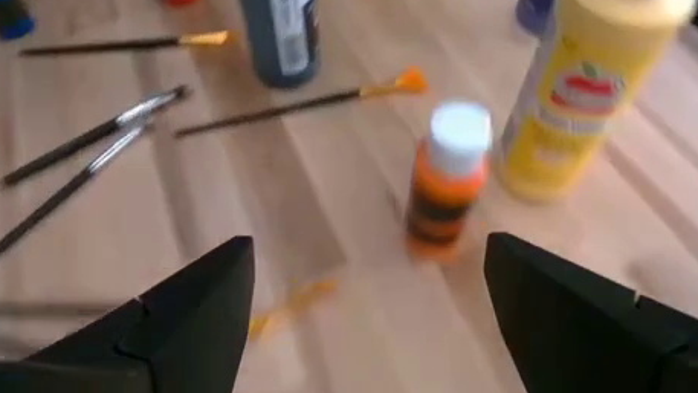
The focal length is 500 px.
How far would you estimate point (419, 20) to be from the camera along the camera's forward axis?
1.268 feet

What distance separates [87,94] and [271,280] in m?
0.205

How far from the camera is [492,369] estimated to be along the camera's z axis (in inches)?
10.02

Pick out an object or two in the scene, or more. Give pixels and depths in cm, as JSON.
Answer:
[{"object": "orange bottle", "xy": [448, 182], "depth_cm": 22.3}]

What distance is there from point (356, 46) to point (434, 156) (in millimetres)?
186

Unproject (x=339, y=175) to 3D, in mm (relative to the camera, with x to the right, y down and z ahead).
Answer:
(-6, -14, 314)

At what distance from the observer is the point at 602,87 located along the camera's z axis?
215mm

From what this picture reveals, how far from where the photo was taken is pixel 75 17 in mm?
395

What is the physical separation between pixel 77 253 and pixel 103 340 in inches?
10.23

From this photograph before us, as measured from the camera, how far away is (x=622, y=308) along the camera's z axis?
0.238 ft

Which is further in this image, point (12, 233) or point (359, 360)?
point (12, 233)

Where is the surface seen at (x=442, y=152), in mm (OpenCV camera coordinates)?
(39, -19, 211)

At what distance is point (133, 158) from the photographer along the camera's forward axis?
1.054ft

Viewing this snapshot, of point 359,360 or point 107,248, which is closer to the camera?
point 359,360

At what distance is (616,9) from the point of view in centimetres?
18.9

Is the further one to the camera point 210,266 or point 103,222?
point 103,222

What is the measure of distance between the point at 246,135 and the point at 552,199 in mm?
198

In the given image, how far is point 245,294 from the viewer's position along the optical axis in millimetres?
97
